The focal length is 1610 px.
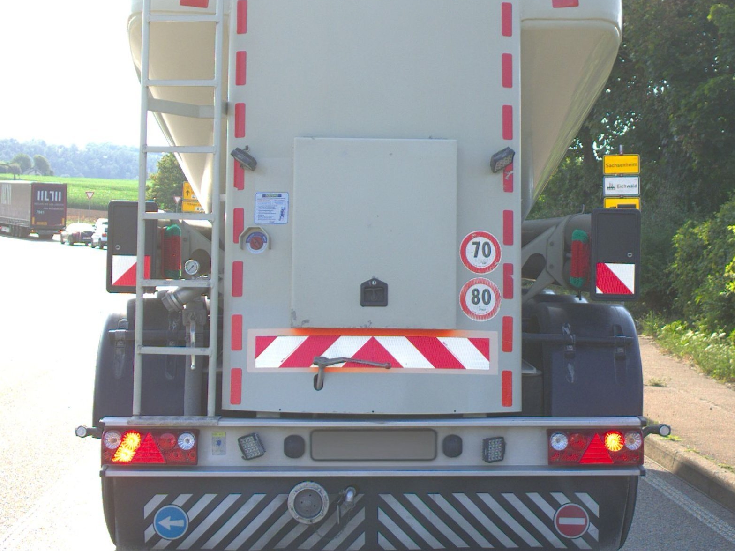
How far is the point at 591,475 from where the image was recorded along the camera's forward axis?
23.1 feet

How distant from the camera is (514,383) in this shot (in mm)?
7207

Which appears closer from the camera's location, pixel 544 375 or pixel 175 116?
pixel 175 116

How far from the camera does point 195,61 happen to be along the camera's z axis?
7759 mm

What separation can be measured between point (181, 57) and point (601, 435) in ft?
8.58

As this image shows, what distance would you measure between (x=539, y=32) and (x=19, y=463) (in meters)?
5.36

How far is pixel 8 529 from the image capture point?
8367mm

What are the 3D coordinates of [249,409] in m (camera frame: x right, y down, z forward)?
(-0.52, 0.59, 7.14)

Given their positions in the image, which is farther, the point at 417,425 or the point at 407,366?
the point at 417,425

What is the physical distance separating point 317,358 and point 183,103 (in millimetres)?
1714

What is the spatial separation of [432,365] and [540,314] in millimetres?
1996

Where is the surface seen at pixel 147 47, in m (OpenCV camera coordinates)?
(-1.05, -1.09, 7.72)

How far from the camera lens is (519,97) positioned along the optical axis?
731cm

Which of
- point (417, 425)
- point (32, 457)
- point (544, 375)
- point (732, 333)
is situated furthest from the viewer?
point (732, 333)

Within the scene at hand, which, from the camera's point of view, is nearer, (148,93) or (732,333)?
(148,93)

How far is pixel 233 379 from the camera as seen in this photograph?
692cm

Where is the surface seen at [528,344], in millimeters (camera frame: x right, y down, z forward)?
(732, 310, 7297)

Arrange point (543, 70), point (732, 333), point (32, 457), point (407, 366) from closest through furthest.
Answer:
1. point (407, 366)
2. point (543, 70)
3. point (32, 457)
4. point (732, 333)

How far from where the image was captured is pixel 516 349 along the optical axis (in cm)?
721

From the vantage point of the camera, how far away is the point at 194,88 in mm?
7847

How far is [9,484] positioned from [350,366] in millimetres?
3835

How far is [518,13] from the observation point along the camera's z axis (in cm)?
733

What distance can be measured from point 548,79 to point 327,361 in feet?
5.90
